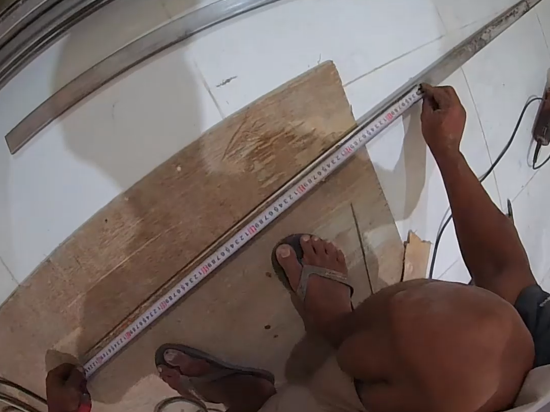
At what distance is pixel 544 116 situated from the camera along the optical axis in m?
0.641

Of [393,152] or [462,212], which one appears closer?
[462,212]

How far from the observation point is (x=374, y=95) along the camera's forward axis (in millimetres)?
516

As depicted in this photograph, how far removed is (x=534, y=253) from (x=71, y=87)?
1352mm

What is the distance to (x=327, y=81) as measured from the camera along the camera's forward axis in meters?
0.477

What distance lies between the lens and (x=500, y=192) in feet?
2.197

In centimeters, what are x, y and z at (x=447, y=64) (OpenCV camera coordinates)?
(35.1, -29.5, 52.8)

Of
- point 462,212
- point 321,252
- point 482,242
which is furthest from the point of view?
point 321,252

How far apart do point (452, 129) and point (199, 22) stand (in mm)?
447

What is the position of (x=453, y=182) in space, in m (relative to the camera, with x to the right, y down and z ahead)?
(0.283, -0.034, 0.439)

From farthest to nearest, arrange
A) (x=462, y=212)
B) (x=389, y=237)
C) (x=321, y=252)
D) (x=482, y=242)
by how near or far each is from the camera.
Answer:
(x=389, y=237)
(x=321, y=252)
(x=462, y=212)
(x=482, y=242)

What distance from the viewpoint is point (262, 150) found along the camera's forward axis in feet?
1.589

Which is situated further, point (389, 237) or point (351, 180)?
point (389, 237)

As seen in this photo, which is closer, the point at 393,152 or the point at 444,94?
the point at 444,94

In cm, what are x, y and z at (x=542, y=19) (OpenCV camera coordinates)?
(84.5, -60.6, 58.9)

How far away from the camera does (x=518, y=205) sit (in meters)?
0.703

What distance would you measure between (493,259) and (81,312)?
0.657 metres

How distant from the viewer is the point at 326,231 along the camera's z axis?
54.4cm

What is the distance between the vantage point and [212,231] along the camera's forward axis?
49.1 centimetres

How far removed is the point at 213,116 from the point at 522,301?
18.63 inches

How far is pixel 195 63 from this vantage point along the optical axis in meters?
0.431

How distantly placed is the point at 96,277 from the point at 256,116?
1.238 ft

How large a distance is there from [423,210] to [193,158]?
0.463 m
